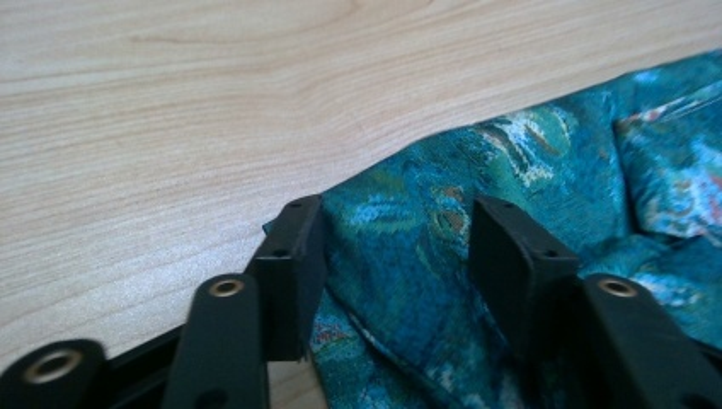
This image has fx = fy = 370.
**Quick one: depth of the teal flowered cloth at [409, 247]?**
9.0 centimeters.

**Quick one: depth of the spot at pixel [300, 384]?**
9.2 centimeters.

**Quick one: depth of the spot at pixel [234, 16]?**
16.0 centimeters.

**Quick one: depth of the spot at pixel [85, 256]?**
10.7 centimeters.

**Quick one: depth of the spot at pixel [641, 184]?**
11.4 centimeters.

